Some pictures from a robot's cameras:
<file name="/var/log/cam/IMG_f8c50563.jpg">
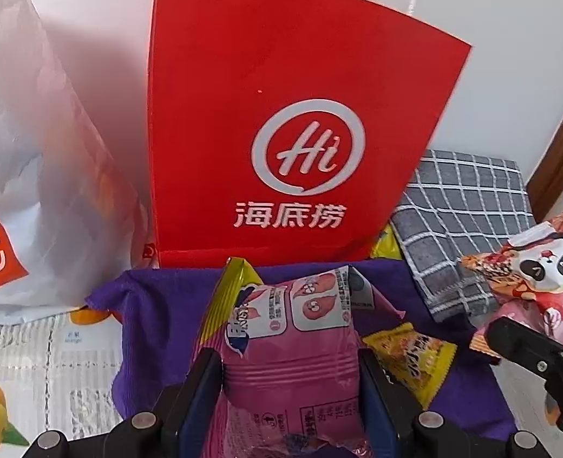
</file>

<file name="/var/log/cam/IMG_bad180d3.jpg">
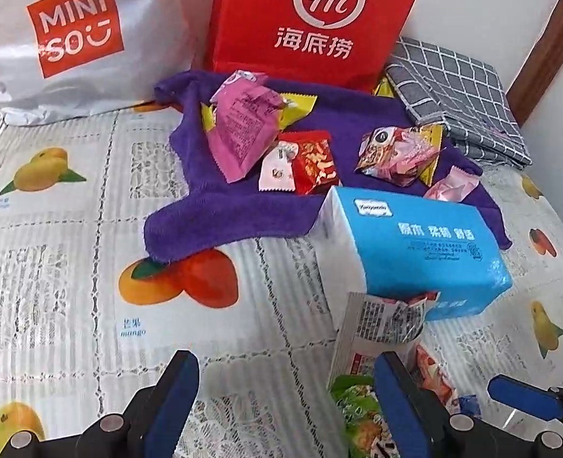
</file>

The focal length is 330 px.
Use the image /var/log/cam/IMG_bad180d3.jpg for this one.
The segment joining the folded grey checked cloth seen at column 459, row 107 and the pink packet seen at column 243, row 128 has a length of 379 millimetres.
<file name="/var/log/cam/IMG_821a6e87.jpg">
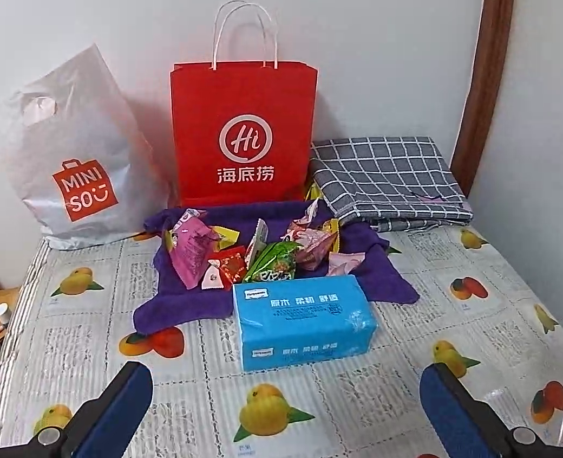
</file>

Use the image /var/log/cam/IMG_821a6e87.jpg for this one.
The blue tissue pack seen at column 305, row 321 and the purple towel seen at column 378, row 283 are 153 millimetres apart.
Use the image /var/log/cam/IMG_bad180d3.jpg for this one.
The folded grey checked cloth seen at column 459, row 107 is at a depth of 455 millimetres.
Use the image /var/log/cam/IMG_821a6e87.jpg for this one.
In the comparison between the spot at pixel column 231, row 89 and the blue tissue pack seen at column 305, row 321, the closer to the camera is the blue tissue pack seen at column 305, row 321.
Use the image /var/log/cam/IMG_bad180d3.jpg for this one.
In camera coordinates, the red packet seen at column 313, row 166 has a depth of 271 millimetres.
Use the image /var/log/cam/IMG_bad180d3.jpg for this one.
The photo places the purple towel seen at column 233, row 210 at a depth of 233 millimetres.
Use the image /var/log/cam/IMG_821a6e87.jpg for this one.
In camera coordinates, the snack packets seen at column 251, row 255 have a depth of 429 millimetres.
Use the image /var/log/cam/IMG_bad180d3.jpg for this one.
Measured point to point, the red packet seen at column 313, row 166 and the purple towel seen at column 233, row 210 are 80 millimetres apart.
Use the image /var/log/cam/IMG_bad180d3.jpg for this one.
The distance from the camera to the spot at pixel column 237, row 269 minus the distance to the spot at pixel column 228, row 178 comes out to -39 millimetres.
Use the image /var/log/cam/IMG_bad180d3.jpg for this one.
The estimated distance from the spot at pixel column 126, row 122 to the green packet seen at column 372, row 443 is 359 millimetres.
